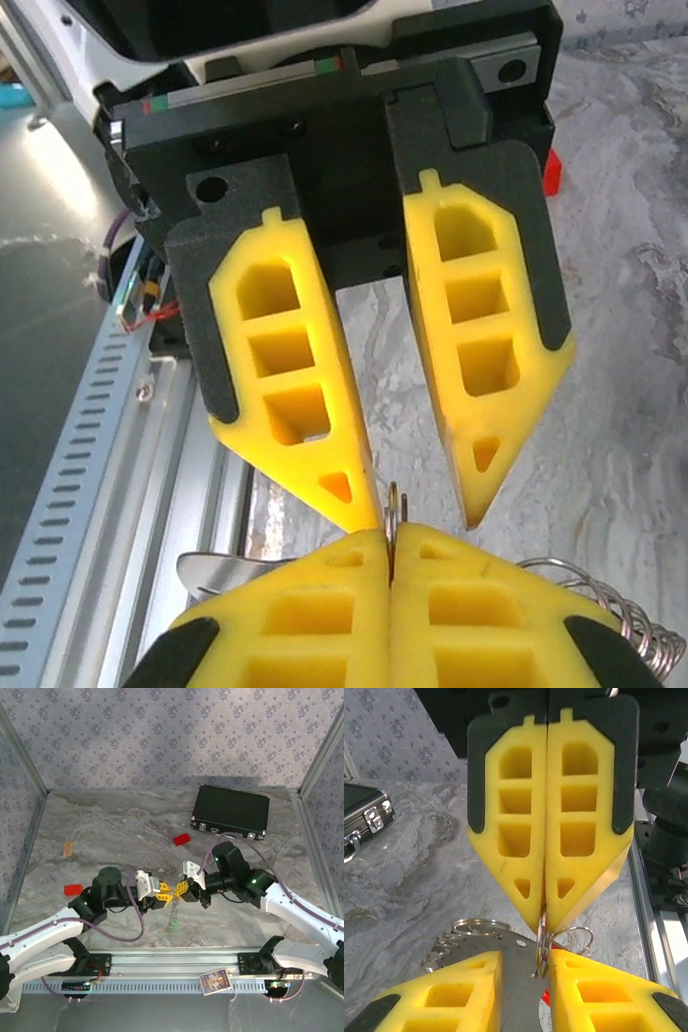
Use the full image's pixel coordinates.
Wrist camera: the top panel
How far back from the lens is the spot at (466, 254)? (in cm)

11.2 cm

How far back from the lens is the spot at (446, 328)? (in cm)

10.0 cm

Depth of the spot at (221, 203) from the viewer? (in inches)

4.3 in

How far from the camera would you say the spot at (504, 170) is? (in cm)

10.2 cm

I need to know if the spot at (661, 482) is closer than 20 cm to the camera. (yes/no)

no

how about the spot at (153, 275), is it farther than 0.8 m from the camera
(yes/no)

no

